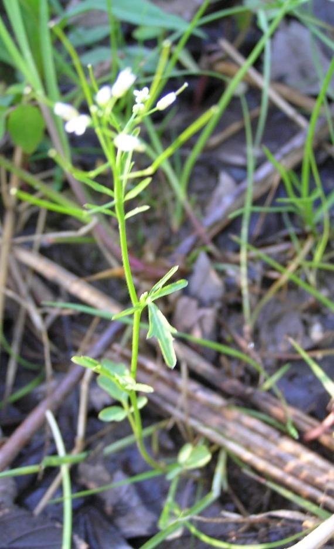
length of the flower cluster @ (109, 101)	3.7 centimetres.
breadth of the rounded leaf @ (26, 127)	1.6 centimetres.
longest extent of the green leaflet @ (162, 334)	2.0 centimetres.
